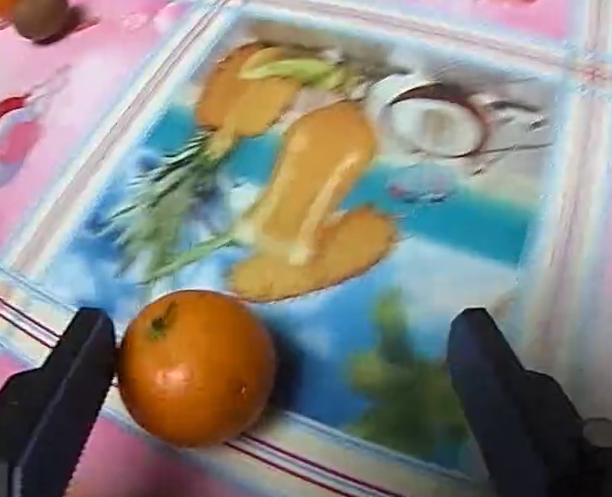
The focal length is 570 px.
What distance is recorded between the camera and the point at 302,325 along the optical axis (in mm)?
141

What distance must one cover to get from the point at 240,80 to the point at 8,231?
0.09 meters

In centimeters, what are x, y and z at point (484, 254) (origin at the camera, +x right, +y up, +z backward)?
(4.7, -0.2, -14.6)

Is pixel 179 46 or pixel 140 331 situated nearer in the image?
pixel 140 331

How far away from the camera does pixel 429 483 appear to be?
11.8cm

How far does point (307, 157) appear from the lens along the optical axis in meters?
0.17

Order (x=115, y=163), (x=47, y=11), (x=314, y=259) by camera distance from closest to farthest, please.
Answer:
(x=314, y=259), (x=115, y=163), (x=47, y=11)

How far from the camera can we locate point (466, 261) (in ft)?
0.48

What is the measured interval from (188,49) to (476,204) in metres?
0.12

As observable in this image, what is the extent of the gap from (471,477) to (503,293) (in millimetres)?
48

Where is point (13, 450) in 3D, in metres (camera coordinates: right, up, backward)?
(-0.041, -0.030, -0.072)

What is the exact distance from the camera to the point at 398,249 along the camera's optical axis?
150 millimetres

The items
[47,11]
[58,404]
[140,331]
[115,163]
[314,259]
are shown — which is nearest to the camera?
[58,404]

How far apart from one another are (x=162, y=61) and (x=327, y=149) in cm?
7.5

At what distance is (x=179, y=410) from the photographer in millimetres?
108

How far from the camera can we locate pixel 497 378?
91 millimetres

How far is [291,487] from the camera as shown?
0.394ft

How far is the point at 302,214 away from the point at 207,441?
0.07 m

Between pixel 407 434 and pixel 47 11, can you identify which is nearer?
pixel 407 434

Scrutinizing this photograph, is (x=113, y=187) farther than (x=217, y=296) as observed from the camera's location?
Yes

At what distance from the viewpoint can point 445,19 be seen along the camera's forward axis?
0.19 m

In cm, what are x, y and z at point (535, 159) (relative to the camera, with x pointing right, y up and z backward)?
(6.8, 2.5, -15.9)

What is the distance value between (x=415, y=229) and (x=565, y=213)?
0.142ft
